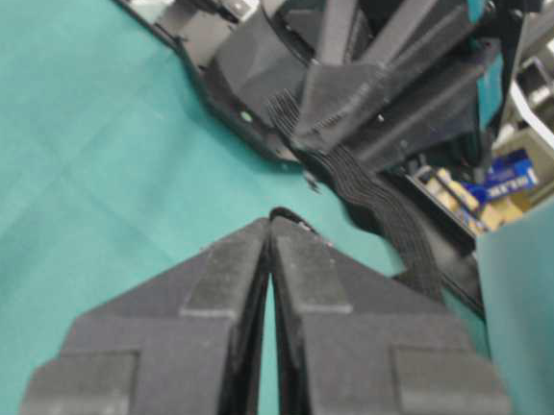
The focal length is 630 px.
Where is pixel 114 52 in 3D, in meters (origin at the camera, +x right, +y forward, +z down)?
(-0.141, 0.544, -0.135)

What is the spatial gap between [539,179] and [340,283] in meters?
3.516

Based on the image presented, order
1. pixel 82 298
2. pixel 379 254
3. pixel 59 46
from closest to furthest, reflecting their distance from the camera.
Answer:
1. pixel 82 298
2. pixel 59 46
3. pixel 379 254

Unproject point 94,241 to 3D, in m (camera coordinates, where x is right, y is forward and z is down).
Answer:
(-0.114, 0.389, 0.021)

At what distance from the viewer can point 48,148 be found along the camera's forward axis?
16.19 inches

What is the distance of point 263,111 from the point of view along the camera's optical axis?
612 millimetres

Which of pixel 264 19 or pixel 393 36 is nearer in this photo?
pixel 393 36

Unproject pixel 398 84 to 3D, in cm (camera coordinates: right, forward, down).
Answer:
(3.7, 19.1, -3.8)

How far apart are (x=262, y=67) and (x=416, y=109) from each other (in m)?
0.407

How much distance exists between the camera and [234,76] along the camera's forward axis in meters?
0.610

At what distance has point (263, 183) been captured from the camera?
1.929 feet

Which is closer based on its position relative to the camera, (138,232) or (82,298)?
(82,298)

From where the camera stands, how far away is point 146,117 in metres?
0.517

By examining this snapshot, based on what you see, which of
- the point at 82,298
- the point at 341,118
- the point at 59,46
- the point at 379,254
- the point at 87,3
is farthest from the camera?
the point at 379,254

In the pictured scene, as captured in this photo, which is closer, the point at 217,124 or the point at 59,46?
the point at 59,46

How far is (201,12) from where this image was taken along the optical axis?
69.2 centimetres

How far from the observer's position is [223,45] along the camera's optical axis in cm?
63.3

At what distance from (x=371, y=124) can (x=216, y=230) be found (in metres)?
0.300

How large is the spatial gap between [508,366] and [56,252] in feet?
1.657

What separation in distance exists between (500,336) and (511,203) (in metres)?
2.766

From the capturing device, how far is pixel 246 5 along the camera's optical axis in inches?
30.36

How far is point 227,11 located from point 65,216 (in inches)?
17.48

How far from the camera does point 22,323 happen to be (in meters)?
0.317
